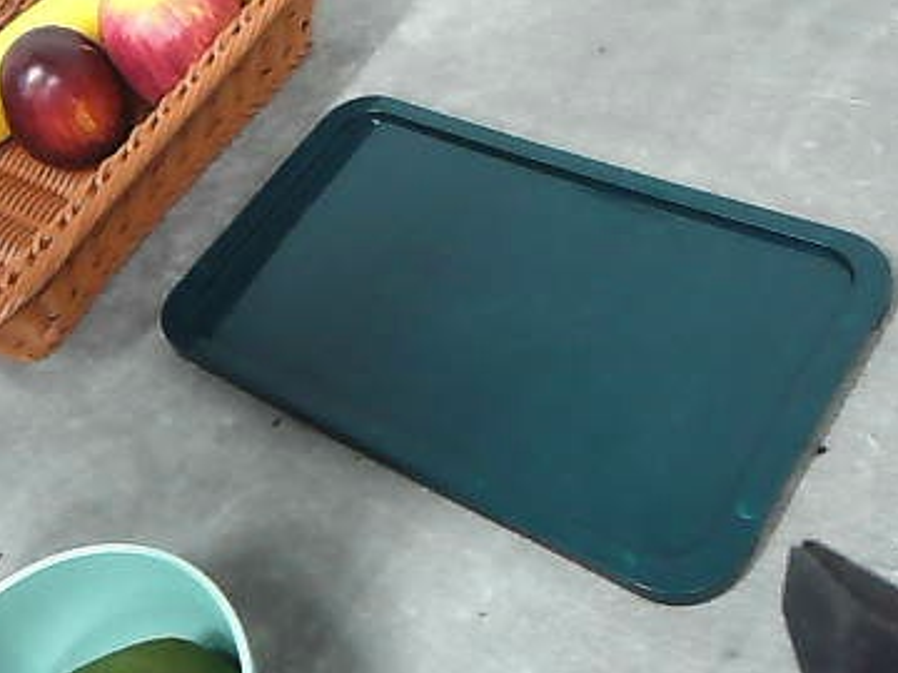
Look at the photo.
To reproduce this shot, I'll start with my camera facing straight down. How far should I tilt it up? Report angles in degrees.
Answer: 38°
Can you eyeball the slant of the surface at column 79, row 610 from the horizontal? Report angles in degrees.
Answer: 73°
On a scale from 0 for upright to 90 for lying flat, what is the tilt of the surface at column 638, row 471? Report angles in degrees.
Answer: 89°
